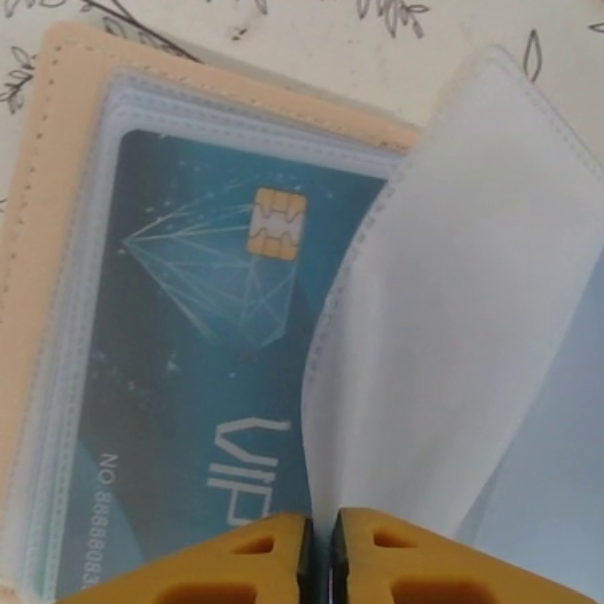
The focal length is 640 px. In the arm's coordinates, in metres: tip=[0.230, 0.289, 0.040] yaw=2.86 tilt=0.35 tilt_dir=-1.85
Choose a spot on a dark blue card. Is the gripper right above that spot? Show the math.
Dark blue card: at (182, 346)
Where the gripper would land: (323, 497)
Offset right in the image ≈ -0.025 m
Offset up in the image ≈ 0.026 m
Image right, in the arm's axes = (cos(yaw), sin(yaw)) = (cos(2.86), sin(2.86)) = (-0.961, 0.278)
Image up, in the arm's axes = (-sin(yaw), cos(yaw)) = (-0.278, -0.961)
Move = offset right * image right + offset up * image up = -0.025 * (-0.961, 0.278) + 0.026 * (-0.278, -0.961) = (0.017, -0.032) m
New position = tip + move = (0.230, 0.289) + (0.017, -0.032) = (0.247, 0.257) m
Distance to move = sqrt(0.017^2 + (-0.032)^2) = 0.036 m
Lined up (within 0.02 m)? 0.036 >= 0.02, so no
